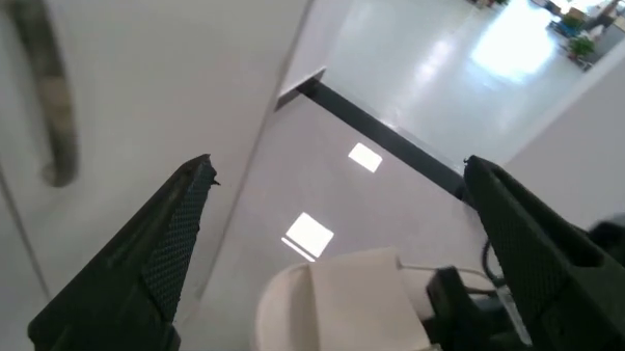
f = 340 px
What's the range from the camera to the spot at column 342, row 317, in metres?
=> 0.254 m
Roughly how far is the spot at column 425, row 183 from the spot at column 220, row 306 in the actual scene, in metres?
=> 1.016 m
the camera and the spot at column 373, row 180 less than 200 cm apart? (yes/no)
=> yes
